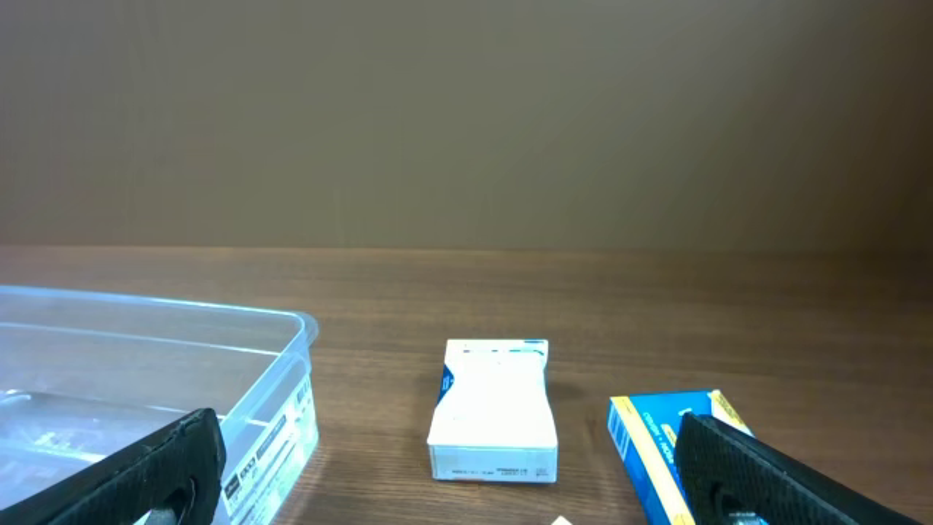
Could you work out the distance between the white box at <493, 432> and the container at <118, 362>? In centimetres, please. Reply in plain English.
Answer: Just about 29.5 cm.
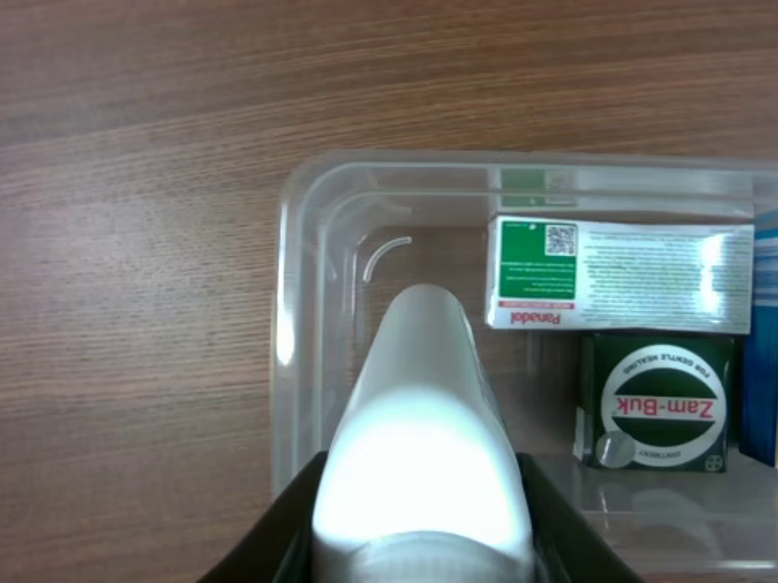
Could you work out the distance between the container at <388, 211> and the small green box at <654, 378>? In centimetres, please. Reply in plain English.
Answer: Just about 14.7 cm.
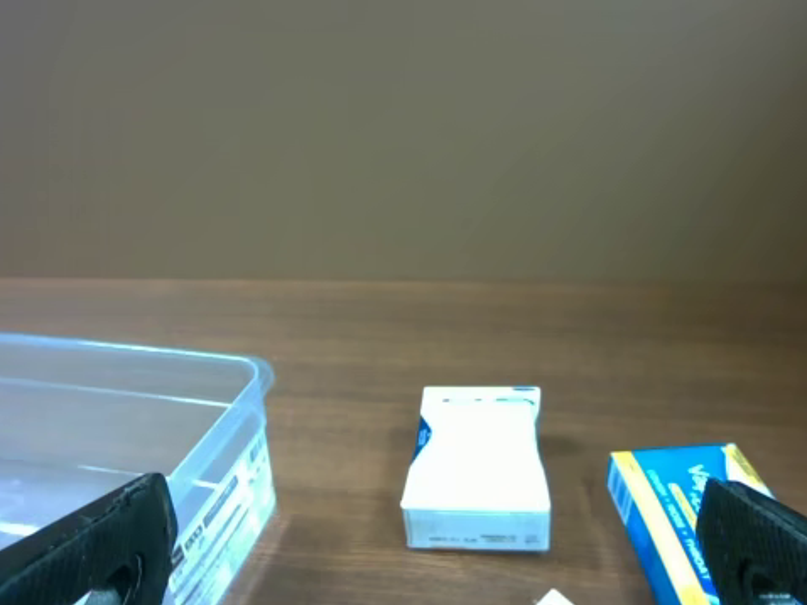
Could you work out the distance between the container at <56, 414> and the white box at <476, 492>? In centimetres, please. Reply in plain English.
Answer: Just about 28.3 cm.
